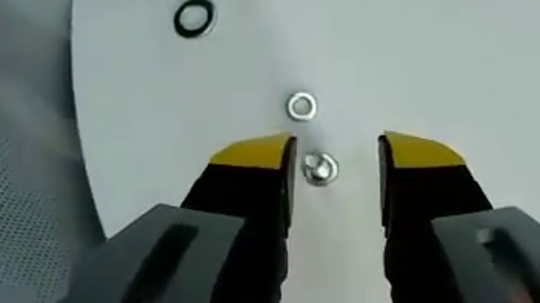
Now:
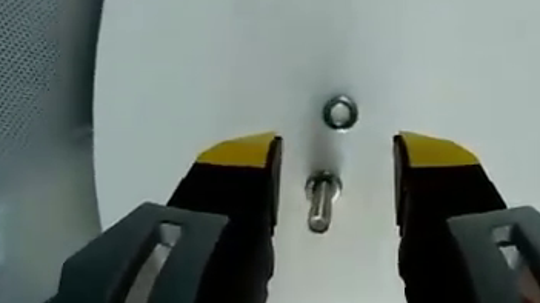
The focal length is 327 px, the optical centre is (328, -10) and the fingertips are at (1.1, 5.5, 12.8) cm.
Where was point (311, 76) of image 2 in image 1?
[262, 90]
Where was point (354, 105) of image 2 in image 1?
[310, 97]
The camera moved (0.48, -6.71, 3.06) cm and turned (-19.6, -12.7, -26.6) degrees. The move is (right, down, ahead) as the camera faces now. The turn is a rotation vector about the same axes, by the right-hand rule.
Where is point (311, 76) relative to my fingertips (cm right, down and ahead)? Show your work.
Match in image 1: (262, 90)
Lens distortion: small
Without the rotation = (262, 90) rotated by (19.6, 12.7, 26.6) degrees = (324, -44)
Disparity in y = -44 - 76 = -120 px
Pixels from centre = -44 - (-10) = -34 px
Depth = (focal length · move down - pixels from centre · move ahead) / disparity = (327 · (-6.71) - (-34) · 3.06) / (-120) = (-2194.17 - (-104.04)) / (-120) = -2090.13 / (-120) = 17.4 cm
Right of the camera = (x - centre x) · depth / focal length = (311 - 328) · 17.4 / 327 = -0.9 cm
Down from the camera = (y - centre y) · depth / focal length = (76 - (-10)) · 17.4 / 327 = 4.6 cm
Offset = (right, down, depth) - fingertips = (-0.9, 4.6, 17.4) - (1.1, 5.5, 12.8) = (-2.0, -0.9, 4.6) cm
Between the fingers? no
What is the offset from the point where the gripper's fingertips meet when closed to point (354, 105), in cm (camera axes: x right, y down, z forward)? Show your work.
Match in image 1: (310, 97)
Lens distortion: small
Without the rotation = (310, 97) rotated by (19.6, 12.7, 26.6) degrees = (361, -17)
Disparity in y = -17 - 105 = -122 px
Pixels from centre = -17 - (-10) = -7 px
Depth = (focal length · move down - pixels from centre · move ahead) / disparity = (327 · (-6.71) - (-7) · 3.06) / (-122) = (-2194.17 - (-21.42)) / (-122) = -2172.75 / (-122) = 17.8 cm
Right of the camera ≈ 1.5 cm
Down from the camera ≈ 6.5 cm
Offset = (right, down, depth) - fingertips = (1.5, 6.5, 17.8) - (1.1, 5.5, 12.8) = (0.4, 1.0, 5.0) cm
Between the fingers? no
